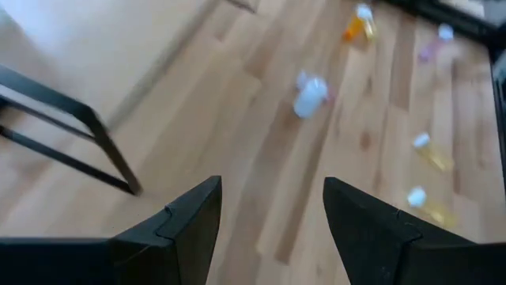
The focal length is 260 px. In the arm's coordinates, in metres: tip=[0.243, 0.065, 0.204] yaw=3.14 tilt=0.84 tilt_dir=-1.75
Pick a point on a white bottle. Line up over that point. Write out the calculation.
White bottle: at (313, 94)
Spot straight below the gripper: (228, 245)
Gap right in the picture: about 0.107 m
Gap up in the picture: about 0.195 m
Picture right, in the arm's axes = (cos(yaw), sin(yaw)) = (cos(3.14), sin(3.14)) = (-1.000, 0.002)
Picture up, in the arm's axes = (-sin(yaw), cos(yaw)) = (-0.002, -1.000)
Move = gap right * picture right + gap up * picture up = 0.107 * (-1.000, 0.002) + 0.195 * (-0.002, -1.000) = (-0.107, -0.195) m
Target = tip + move = (0.243, 0.065) + (-0.107, -0.195) = (0.136, -0.130) m
Length of the move = sqrt((-0.107)^2 + (-0.195)^2) = 0.222 m
Lined up already (within 0.02 m)? 0.222 >= 0.02, so no
